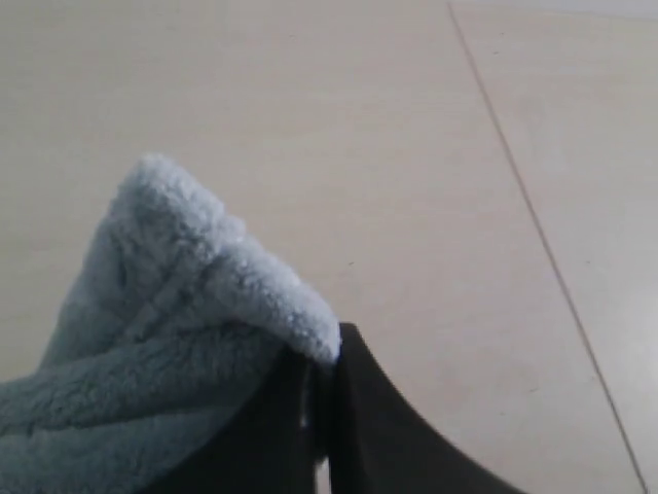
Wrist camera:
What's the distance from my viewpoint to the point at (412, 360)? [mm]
378
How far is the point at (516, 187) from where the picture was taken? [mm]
480
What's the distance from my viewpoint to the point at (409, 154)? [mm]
459
